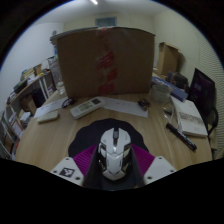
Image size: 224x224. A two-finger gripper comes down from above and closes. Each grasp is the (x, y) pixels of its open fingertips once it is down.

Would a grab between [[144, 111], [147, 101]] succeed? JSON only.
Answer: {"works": false, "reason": "finger_hits_object"}

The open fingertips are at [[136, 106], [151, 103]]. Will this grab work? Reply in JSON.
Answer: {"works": true}

